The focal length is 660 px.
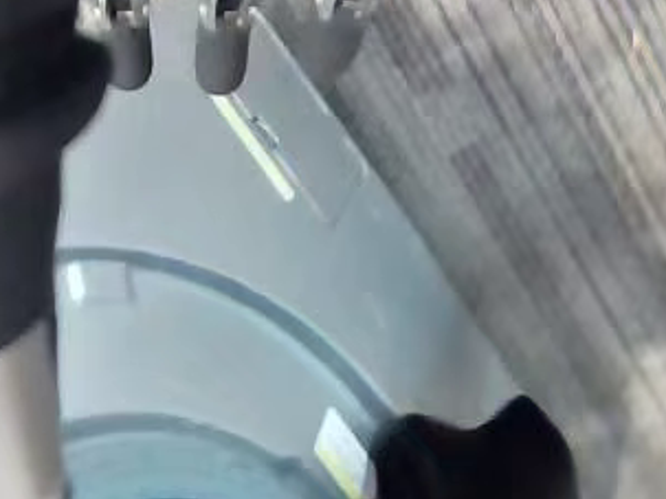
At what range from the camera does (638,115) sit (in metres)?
0.461

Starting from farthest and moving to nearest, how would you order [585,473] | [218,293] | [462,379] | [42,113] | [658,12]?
[585,473] → [462,379] → [658,12] → [218,293] → [42,113]

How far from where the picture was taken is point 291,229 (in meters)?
0.425

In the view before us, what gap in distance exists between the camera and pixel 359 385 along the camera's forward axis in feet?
1.404

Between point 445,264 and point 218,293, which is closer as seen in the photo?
point 218,293

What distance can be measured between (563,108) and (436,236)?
0.435 ft

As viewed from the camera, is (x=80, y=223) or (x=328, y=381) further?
(x=328, y=381)

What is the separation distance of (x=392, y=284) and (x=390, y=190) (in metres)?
0.079

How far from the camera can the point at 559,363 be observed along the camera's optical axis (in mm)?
588

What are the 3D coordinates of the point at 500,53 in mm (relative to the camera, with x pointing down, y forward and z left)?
(-128, 455, -106)

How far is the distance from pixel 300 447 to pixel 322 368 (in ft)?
0.166

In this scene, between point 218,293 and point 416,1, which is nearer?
point 218,293

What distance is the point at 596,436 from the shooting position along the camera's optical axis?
0.620 meters

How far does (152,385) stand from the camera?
30.7 centimetres

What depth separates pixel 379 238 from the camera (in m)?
0.500

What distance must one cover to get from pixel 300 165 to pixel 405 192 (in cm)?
10.8

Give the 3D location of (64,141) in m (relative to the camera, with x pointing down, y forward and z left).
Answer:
(-0.010, 0.059, 0.025)

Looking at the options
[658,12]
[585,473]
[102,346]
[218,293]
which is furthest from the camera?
[585,473]

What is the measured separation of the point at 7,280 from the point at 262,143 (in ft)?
1.246

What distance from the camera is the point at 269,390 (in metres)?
0.366

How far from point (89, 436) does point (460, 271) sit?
0.354 metres

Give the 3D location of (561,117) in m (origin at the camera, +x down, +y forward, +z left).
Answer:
(-0.088, 0.472, -0.146)

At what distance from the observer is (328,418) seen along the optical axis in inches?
15.67
